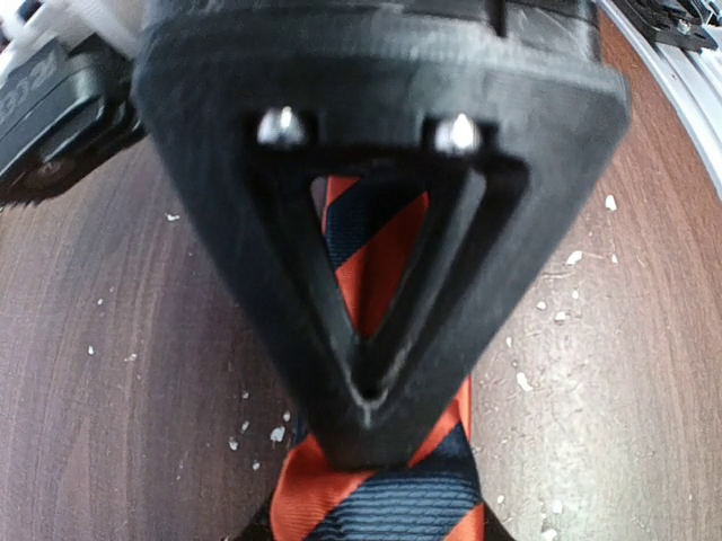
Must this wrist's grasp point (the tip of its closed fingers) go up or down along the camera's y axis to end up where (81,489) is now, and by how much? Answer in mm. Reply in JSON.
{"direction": "down", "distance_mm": 28}

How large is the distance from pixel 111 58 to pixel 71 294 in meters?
0.118

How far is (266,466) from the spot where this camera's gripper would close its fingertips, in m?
0.034

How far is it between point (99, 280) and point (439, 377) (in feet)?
0.507

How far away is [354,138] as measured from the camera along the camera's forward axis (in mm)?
42

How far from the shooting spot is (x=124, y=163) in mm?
170

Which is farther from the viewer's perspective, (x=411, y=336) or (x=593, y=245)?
(x=593, y=245)

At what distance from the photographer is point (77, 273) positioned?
144 mm

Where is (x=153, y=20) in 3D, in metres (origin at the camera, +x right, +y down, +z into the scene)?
(-0.027, -0.032, 0.034)

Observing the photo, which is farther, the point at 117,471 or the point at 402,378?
the point at 117,471

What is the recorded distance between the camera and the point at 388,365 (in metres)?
0.065

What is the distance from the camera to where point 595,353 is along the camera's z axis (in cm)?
10.5

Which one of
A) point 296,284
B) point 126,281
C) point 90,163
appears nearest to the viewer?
point 296,284

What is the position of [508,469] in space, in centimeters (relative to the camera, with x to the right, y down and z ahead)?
(3.9, 5.4, 9.5)

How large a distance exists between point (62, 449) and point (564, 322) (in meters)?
0.196

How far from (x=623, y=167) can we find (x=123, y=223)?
225mm

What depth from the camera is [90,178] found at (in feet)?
0.562

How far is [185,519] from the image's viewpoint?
9.7 cm

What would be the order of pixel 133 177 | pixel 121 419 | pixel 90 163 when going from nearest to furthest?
1. pixel 90 163
2. pixel 121 419
3. pixel 133 177

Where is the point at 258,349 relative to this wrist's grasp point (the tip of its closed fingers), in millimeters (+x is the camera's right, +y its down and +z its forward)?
(-37, -31, 26)

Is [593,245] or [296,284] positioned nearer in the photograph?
[296,284]

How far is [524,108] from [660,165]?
0.148 meters

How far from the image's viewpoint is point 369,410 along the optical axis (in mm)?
66

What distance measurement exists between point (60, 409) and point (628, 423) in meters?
0.213

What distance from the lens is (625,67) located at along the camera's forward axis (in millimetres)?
161

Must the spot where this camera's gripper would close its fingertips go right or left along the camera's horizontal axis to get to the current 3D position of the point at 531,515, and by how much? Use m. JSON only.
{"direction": "right", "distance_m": 0.045}

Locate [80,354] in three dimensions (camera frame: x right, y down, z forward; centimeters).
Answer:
(-12.2, 3.0, 12.6)
